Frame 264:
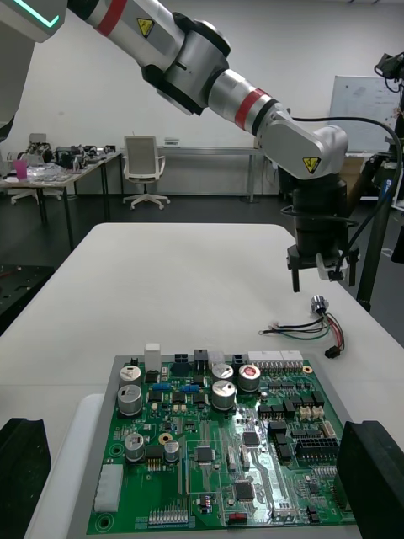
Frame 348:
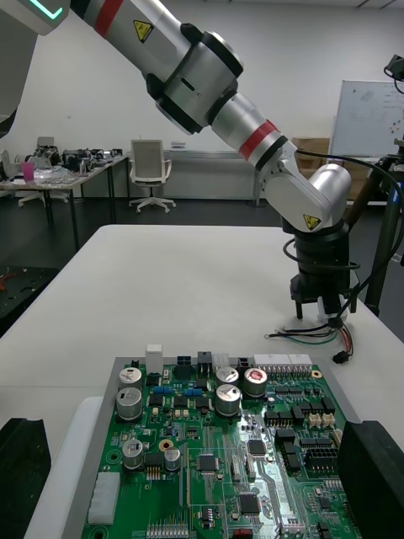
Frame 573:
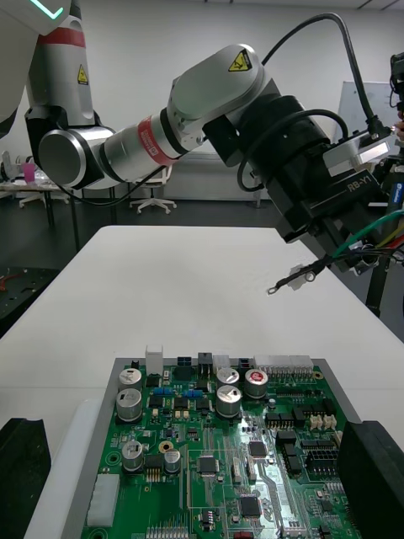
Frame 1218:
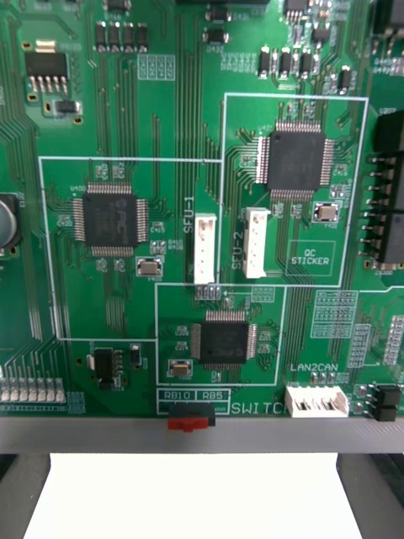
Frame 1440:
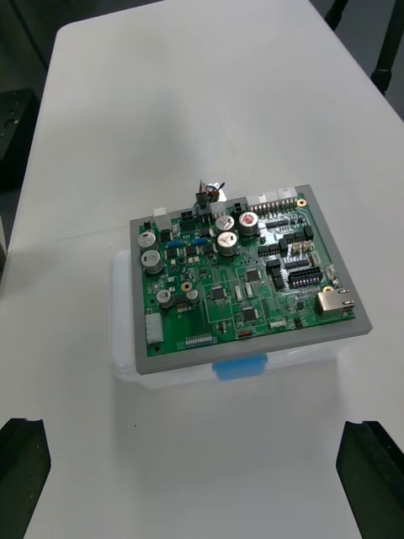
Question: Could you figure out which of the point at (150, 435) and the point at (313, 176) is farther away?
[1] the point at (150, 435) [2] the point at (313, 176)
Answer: 2

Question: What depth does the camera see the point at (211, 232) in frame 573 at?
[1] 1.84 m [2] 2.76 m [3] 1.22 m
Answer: 3

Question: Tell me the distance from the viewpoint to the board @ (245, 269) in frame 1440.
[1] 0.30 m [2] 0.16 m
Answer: 1

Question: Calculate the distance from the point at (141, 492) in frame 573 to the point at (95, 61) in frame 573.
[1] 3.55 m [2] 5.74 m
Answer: 2

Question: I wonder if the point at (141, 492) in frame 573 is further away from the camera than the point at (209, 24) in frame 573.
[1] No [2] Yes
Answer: 1

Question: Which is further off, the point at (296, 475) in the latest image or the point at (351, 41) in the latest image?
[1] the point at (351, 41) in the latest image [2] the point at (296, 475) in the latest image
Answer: 1

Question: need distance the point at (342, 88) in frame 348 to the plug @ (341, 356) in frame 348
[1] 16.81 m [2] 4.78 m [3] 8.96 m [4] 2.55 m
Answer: 2

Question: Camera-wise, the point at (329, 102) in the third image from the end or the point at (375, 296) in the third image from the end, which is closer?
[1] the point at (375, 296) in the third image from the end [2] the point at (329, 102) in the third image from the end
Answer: 1

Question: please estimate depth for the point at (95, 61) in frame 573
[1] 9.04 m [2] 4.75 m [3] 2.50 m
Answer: 2

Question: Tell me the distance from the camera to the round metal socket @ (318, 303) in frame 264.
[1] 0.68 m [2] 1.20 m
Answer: 1

